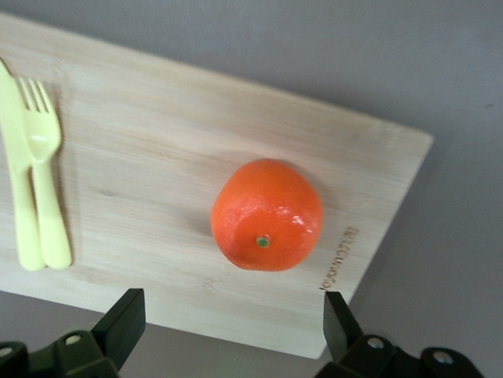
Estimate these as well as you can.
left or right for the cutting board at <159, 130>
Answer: left
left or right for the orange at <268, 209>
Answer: right
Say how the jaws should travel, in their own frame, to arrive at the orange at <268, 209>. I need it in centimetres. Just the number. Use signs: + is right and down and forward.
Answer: [1.9, -5.0, 2.4]
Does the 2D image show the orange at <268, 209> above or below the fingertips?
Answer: above
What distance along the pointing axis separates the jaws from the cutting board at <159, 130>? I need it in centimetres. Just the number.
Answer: 6.1
